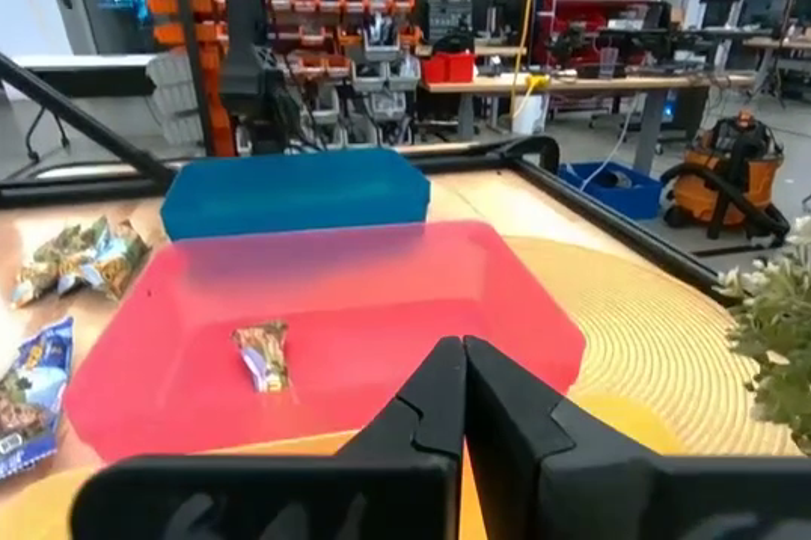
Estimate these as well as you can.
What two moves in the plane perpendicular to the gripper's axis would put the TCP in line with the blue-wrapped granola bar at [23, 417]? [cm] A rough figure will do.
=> Shift 23 centimeters left and 11 centimeters down.
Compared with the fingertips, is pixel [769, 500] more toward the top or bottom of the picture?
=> Pixel [769, 500] is closer to the bottom edge than the fingertips.
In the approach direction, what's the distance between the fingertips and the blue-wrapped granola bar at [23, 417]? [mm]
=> 125 millimeters.
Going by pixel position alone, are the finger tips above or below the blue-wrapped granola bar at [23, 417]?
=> The finger tips appear above the blue-wrapped granola bar at [23, 417] in the photo.
